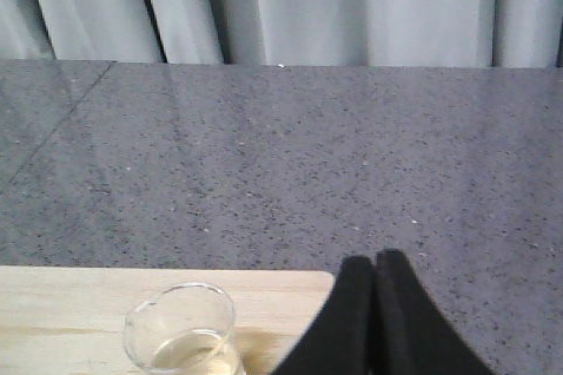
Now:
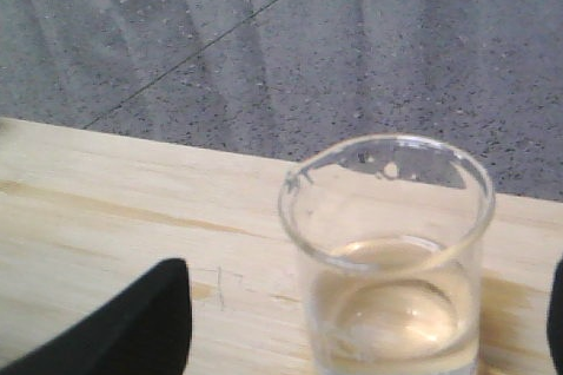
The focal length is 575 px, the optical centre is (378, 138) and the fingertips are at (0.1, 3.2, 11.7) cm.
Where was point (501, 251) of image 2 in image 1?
[266, 312]
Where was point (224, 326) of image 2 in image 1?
out of view
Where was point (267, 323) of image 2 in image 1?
out of view
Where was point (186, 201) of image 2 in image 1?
[54, 314]
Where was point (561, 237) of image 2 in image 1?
[300, 296]
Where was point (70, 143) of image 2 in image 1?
out of view
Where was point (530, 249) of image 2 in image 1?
[282, 308]
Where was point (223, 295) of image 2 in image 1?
out of view
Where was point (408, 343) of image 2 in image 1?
out of view
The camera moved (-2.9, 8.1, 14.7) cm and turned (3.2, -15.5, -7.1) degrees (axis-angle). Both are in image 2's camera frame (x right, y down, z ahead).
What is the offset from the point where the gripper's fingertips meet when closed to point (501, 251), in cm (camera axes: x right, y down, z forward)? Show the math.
In image 1: (266, 312)
Lens distortion: small
With the camera's turn undone = (266, 312) rotated by (-3.2, 15.5, 7.1) degrees = (400, 338)
Shift in x = 400 − 501 = -101 px
Pixels from centre = 400 − 378 = 22 px
Depth = (focal length × move right − pixels from centre × move ahead) ÷ shift = (575 × (-2.9) − 22 × 14.7) ÷ (-101) = (-1667.5 − 323.4) ÷ (-101) = -1990.9 ÷ (-101) = 19.7 cm
Right of the camera = (x − centre x) × depth ÷ focal length = (501 − 378) × 19.7 ÷ 575 = 4.2 cm
Down from the camera = (y − centre y) × depth ÷ focal length = (251 − 138) × 19.7 ÷ 575 = 3.9 cm
Offset = (right, down, depth) − fingertips = (4.2, 3.9, 19.7) − (0.1, 3.2, 11.7) = (4.1, 0.7, 8.0) cm
Between the fingers? no
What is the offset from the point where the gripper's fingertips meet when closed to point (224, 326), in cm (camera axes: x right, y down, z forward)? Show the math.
In image 1: out of view, so can't triangulate
Estimated depth ≈ 17.5 cm
Right of the camera = (x − centre x) × depth ÷ focal length = (224 − 378) × 17.5 ÷ 575 = -4.7 cm
Down from the camera = (y − centre y) × depth ÷ focal length = (326 − 138) × 17.5 ÷ 575 = 5.7 cm
Offset = (right, down, depth) − fingertips = (-4.7, 5.7, 17.5) − (0.1, 3.2, 11.7) = (-4.8, 2.5, 5.8) cm
Between the fingers? no
